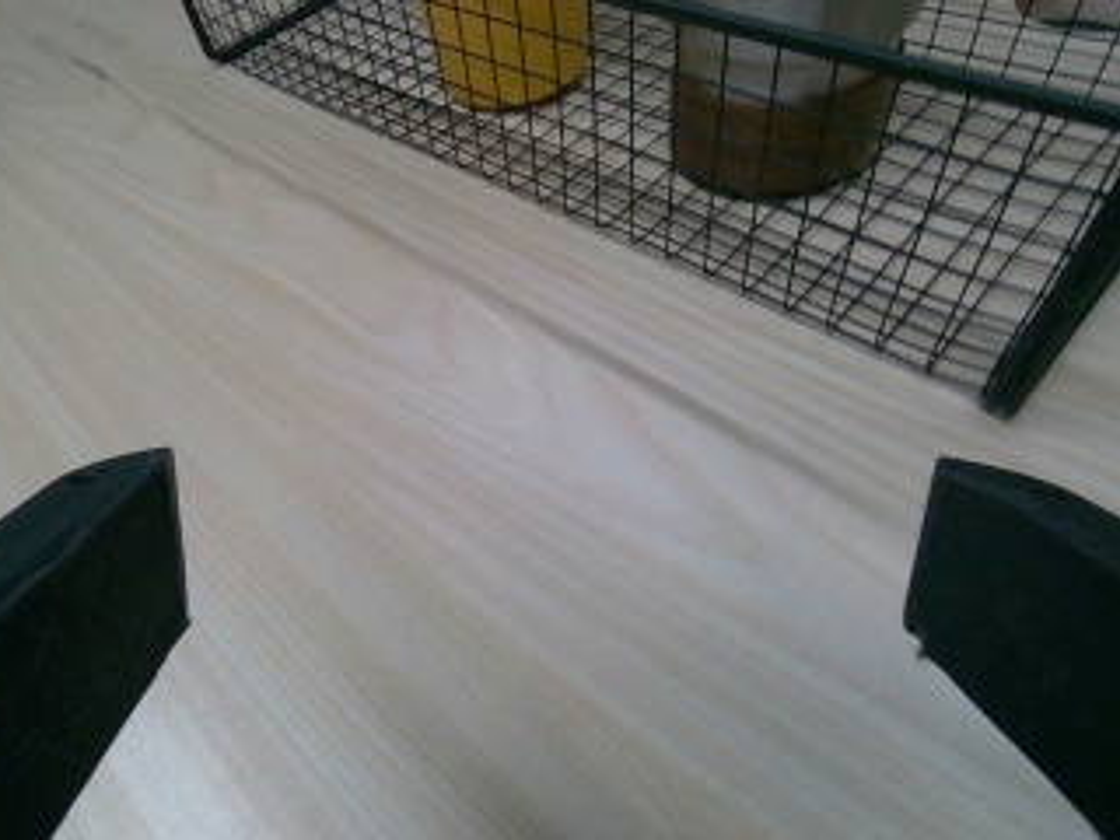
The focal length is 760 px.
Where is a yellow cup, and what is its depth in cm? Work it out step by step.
Location: (512, 43)
Edges: (439, 54), (586, 54)
Span in pixels = 586 - 439 = 147 px
Actual span ~ 5.8 cm
Depth = focal length * actual span / span in pixels = 760 * 5.8 / 147 = 30.0 cm
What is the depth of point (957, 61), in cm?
27.8
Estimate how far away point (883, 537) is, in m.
0.170
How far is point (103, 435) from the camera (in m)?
0.229
